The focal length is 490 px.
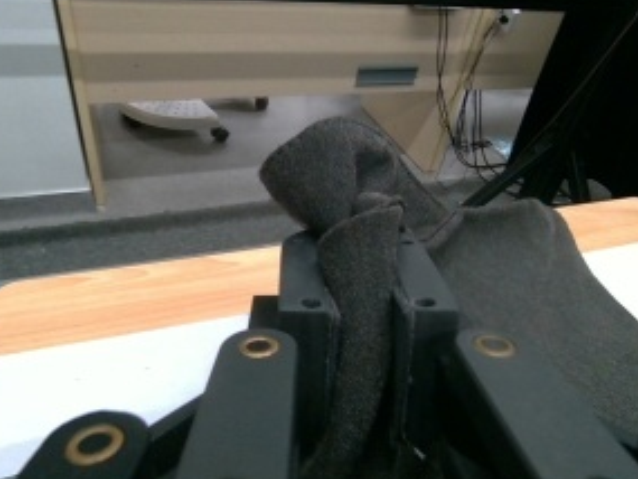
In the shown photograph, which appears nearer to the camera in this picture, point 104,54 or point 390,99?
point 104,54

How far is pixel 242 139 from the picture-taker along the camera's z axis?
1.843 metres

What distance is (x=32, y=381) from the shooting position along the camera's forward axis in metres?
0.318

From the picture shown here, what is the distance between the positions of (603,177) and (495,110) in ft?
2.704

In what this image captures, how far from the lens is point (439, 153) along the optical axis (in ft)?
5.946

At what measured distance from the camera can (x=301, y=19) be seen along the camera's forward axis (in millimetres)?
1317

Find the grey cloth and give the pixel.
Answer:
(515,276)

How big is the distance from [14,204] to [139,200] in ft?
1.150

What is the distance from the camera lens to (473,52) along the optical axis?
1.564 meters

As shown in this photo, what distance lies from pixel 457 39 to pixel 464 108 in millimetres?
275

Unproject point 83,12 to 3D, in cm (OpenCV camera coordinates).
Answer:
(-55.7, -53.8, 112.2)

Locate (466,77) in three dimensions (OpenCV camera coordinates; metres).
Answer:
(0.483, -0.533, 1.616)

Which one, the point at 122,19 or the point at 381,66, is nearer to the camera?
the point at 122,19

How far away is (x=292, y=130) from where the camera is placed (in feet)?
6.447

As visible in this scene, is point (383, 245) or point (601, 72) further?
point (601, 72)

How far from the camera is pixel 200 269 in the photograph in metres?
0.453

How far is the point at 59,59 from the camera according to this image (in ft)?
3.664

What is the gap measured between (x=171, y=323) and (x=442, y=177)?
5.165 feet
